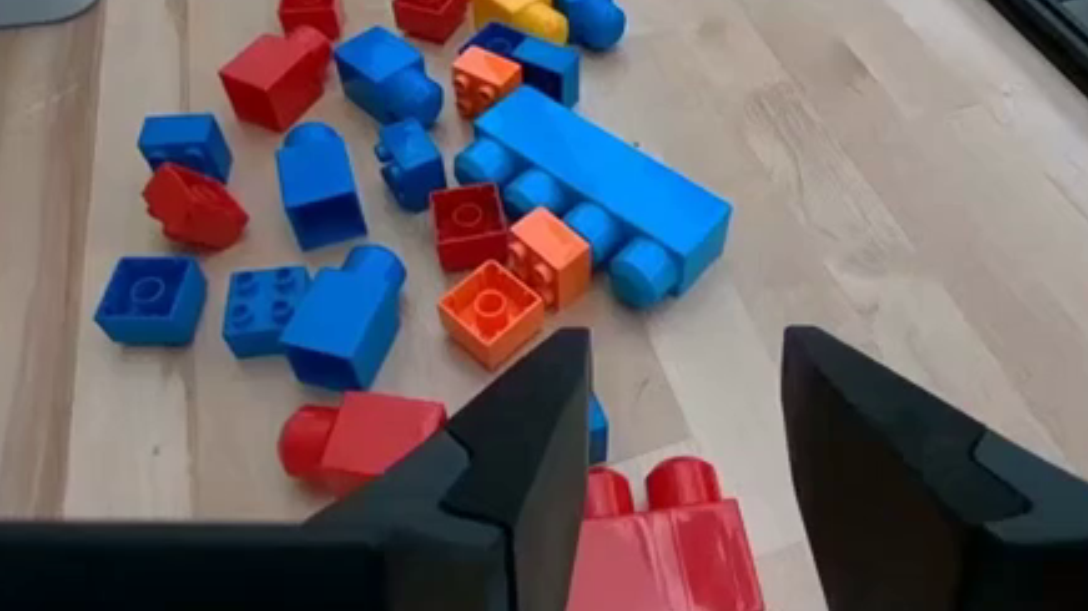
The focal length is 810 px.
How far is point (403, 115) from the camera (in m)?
0.421
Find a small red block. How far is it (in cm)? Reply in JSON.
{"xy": [430, 3], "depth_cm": 47.0}
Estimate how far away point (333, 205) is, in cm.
36.7
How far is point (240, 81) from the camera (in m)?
0.408
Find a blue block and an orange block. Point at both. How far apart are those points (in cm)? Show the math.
Blue block: pixel (150, 303), depth ~ 33.4 cm
Orange block: pixel (490, 310), depth ~ 34.9 cm
Gap in the image plane ~ 13.9 cm
Depth gap = 34.9 - 33.4 = 1.5 cm
Total distance = sqrt(gap in the image plane**2 + depth gap**2) = sqrt(13.9**2 + 1.5**2) = 14.0 cm
